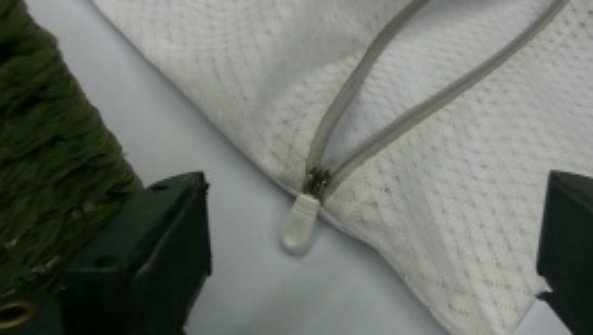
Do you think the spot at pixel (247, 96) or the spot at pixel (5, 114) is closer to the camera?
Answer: spot at pixel (5, 114)
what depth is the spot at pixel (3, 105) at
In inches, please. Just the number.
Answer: 3.3
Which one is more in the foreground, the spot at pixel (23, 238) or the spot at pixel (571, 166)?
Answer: spot at pixel (23, 238)
